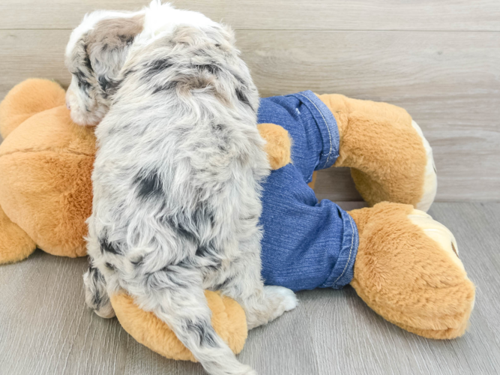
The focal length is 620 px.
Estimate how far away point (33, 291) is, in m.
0.63
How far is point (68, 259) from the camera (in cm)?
67.5
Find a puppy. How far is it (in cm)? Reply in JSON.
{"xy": [174, 174], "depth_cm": 48.4}
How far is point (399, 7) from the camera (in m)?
0.66
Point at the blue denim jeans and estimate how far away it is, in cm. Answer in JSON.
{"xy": [296, 205], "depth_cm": 57.8}
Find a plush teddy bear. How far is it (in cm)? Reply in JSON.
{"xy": [289, 214], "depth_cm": 57.9}
